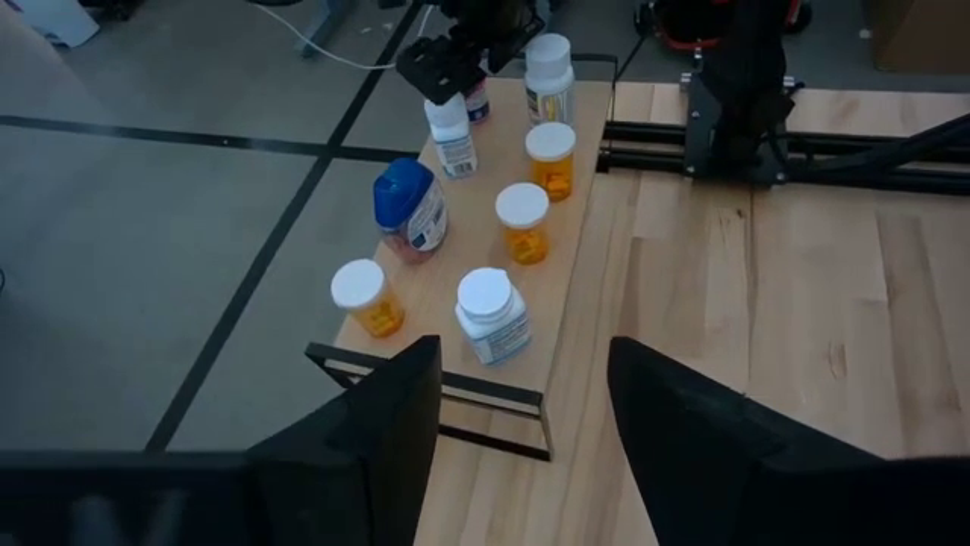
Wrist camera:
the bottles @ (494, 320) camera range (millimeters)	354
lateral correction for the bottles @ (494, 320) (millimeters; count right as positive)	-6
